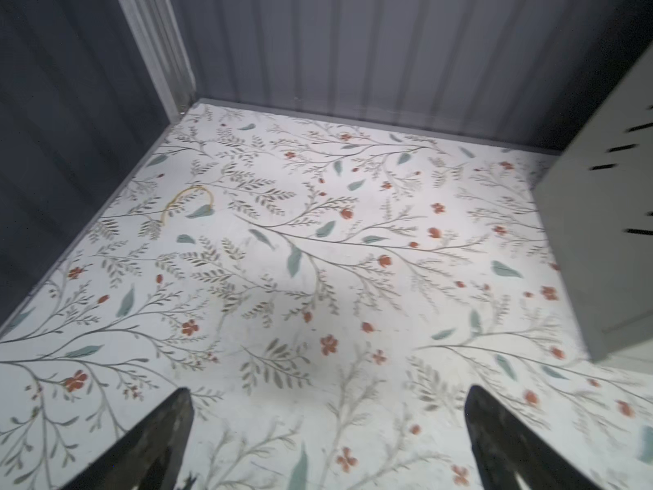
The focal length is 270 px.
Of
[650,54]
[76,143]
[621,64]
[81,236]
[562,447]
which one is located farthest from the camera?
[621,64]

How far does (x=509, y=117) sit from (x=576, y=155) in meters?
0.17

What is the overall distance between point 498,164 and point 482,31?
0.16 m

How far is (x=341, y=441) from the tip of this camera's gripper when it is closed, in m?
0.14

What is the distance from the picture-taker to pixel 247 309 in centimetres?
26.4

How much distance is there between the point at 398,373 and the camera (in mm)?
236

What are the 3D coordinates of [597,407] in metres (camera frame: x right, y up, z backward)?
(0.225, -0.126, -0.227)

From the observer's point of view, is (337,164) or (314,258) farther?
(337,164)

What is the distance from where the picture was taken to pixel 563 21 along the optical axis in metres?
0.34

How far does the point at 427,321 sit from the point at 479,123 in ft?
1.15

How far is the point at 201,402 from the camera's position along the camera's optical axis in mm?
219

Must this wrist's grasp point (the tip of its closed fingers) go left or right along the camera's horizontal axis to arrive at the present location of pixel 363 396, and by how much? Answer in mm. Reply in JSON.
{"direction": "right", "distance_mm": 31}

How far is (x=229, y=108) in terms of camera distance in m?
0.46

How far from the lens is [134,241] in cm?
30.3

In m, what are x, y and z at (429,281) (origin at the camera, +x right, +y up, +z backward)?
(0.108, -0.035, -0.288)

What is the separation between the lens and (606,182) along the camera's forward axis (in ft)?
0.85

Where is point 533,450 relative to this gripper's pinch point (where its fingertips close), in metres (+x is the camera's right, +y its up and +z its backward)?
(0.051, 0.004, 0.028)

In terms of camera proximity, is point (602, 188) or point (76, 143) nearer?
point (602, 188)

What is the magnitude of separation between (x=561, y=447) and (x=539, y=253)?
0.596ft

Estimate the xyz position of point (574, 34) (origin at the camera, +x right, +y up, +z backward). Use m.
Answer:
(0.312, 0.249, -0.345)

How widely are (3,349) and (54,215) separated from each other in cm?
14.8

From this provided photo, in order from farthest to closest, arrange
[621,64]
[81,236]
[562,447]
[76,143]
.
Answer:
[621,64]
[76,143]
[81,236]
[562,447]

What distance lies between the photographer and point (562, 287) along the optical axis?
0.29m

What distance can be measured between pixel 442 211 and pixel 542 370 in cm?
18.1

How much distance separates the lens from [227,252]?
29.8 centimetres

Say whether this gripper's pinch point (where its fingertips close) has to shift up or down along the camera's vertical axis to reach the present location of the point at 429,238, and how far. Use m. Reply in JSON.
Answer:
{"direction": "up", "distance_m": 0.058}
